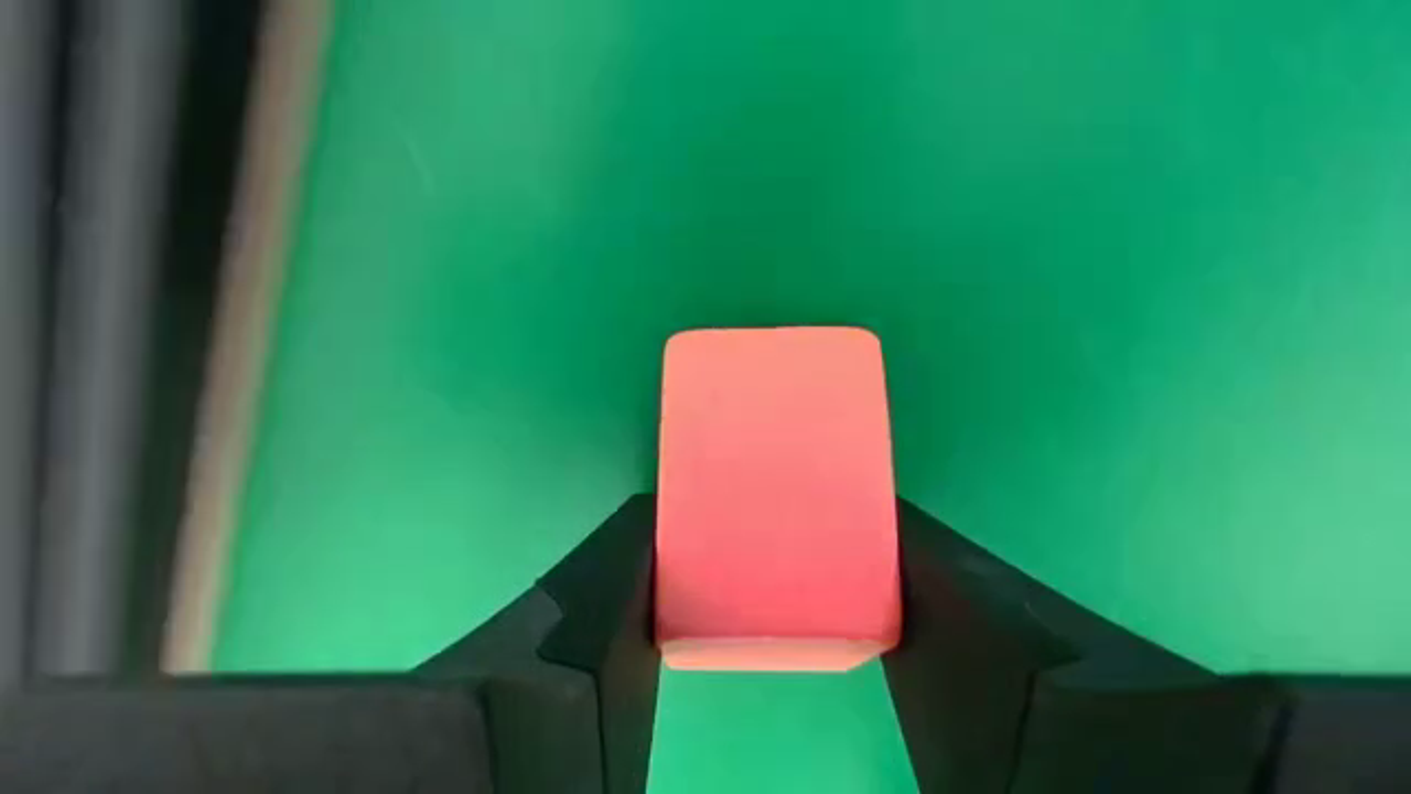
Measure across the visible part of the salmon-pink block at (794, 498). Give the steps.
Real size ≈ 2.9 cm
Edge pixels: (658, 498), (894, 498)
Apparent size = 894 − 658 = 236 px
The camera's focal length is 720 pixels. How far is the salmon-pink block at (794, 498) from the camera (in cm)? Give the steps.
Depth = focal length × real size / apparent size = 720 × 2.9 / 236 = 8.8 cm
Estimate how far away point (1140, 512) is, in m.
0.110
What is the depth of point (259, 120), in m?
0.089
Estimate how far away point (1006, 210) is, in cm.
9.3
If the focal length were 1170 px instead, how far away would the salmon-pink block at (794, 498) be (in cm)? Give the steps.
Depth = focal length × real size / apparent size = 1170 × 2.9 / 236 = 14.4 cm
